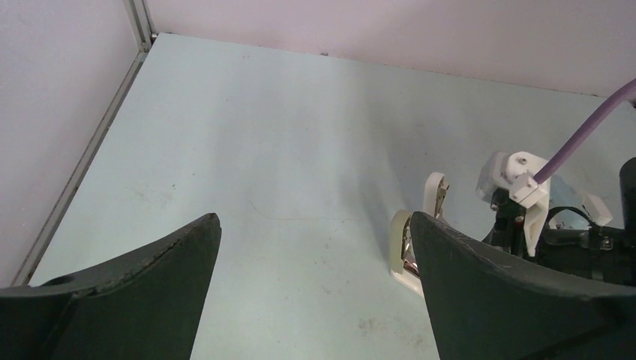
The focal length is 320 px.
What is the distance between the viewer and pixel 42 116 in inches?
16.61

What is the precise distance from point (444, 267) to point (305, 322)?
31.4 centimetres

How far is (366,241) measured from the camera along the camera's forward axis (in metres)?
0.46

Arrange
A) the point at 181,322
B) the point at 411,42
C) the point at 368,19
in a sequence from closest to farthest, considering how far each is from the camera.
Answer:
the point at 181,322 → the point at 368,19 → the point at 411,42

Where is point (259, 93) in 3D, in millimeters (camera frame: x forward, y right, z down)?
(590, -112, -160)

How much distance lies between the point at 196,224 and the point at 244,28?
0.63m

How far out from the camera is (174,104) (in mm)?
544

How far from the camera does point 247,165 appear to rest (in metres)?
0.50

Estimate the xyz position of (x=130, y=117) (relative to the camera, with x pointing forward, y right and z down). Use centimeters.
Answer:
(51.5, -30.6, -10.2)

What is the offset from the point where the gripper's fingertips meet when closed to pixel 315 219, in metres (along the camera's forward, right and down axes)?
(0.314, -0.005, 0.038)

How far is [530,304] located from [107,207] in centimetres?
48.5

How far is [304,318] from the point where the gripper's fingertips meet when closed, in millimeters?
279

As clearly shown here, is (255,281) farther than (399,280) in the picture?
No

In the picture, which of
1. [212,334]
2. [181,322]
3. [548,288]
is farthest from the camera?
[212,334]

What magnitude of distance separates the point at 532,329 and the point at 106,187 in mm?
506

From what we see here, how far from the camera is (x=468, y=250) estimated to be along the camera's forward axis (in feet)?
0.31

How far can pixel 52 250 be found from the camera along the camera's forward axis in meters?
0.38

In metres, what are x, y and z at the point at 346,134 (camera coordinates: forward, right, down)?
(0.568, 0.045, -0.081)

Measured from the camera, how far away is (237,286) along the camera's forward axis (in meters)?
0.40

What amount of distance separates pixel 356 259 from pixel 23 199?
17.08 inches

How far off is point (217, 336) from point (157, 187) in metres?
0.22

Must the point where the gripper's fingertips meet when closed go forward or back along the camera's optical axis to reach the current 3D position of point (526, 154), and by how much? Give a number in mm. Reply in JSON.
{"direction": "forward", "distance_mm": 108}

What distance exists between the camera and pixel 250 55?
0.65 metres

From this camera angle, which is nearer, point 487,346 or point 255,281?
point 487,346

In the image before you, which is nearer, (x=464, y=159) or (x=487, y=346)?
(x=487, y=346)

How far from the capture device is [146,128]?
50.7cm

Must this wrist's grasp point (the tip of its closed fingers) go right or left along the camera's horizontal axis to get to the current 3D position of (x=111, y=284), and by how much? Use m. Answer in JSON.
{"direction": "left", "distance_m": 0.044}
